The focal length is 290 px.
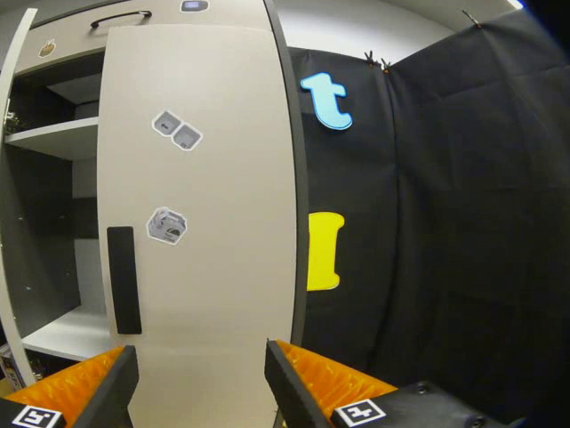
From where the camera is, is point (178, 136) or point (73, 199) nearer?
point (178, 136)

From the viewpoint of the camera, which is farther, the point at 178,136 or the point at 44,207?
the point at 44,207

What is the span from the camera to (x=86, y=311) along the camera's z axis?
0.540 metres

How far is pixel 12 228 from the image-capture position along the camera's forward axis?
1.092 ft

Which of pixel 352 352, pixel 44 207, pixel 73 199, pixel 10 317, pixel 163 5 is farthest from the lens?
pixel 352 352

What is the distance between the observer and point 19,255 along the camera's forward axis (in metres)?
0.345

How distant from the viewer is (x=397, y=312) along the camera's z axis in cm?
105.0

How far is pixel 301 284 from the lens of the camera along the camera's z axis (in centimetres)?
37.0

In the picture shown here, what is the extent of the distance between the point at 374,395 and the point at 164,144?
0.352 metres

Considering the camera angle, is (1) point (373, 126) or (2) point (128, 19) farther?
(1) point (373, 126)

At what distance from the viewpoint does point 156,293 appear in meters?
0.321

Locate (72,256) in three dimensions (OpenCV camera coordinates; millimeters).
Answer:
(-528, 126, 565)

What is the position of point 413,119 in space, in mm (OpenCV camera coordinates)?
(557, -418, 1033)

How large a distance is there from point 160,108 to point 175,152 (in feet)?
0.246

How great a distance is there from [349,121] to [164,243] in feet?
3.124

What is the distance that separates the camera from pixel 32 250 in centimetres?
39.3

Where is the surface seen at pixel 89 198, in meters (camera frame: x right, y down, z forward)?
(-0.486, -0.047, 0.593)

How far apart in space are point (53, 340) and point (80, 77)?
619 millimetres

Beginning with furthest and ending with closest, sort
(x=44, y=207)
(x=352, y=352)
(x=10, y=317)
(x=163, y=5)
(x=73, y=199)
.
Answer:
(x=352, y=352), (x=73, y=199), (x=44, y=207), (x=163, y=5), (x=10, y=317)

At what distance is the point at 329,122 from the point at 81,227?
92.6cm

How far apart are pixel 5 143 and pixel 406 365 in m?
1.453

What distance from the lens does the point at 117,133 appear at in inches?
12.13

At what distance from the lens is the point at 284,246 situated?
0.364 metres
